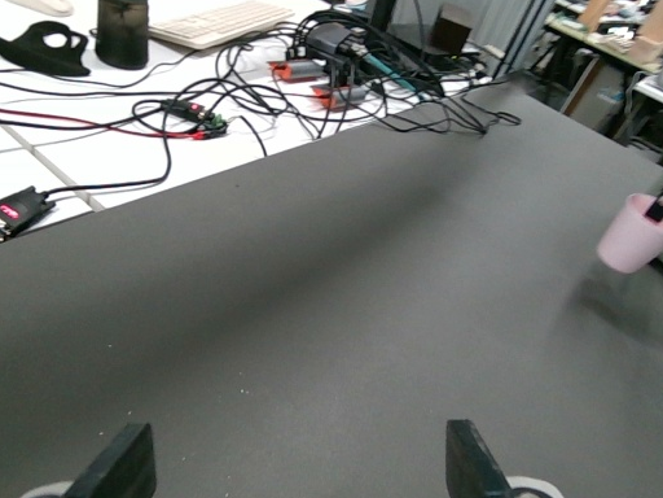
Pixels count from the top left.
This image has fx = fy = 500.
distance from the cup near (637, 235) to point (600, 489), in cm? 35.0 cm.
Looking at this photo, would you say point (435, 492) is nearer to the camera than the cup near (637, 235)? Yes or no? Yes.
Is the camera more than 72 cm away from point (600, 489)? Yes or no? No.
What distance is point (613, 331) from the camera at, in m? 0.618 m.
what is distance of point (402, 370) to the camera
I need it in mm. 468 mm.
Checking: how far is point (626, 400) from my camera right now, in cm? 52.7 cm.
